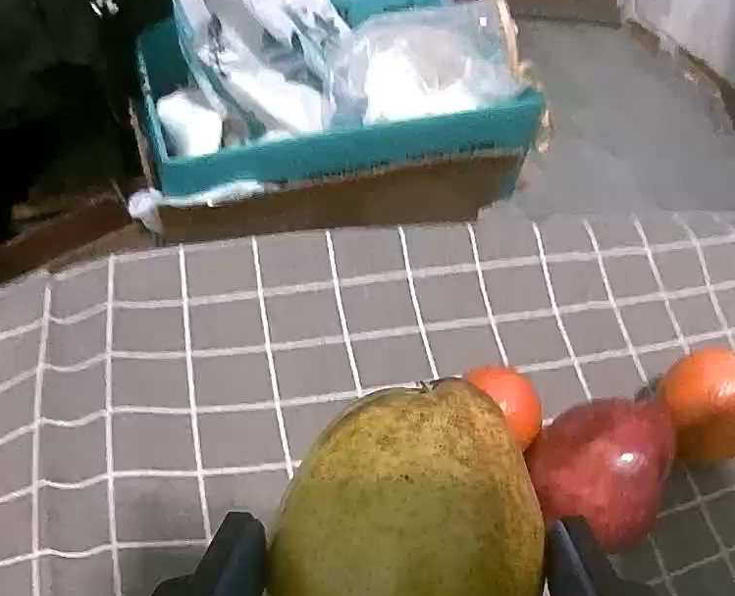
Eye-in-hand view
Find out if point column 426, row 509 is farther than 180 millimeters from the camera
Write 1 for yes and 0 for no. 0
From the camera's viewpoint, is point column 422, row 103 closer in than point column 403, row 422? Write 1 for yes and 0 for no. 0
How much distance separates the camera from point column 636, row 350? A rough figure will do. 330 millimeters
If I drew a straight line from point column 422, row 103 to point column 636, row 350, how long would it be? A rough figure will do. 308 millimeters
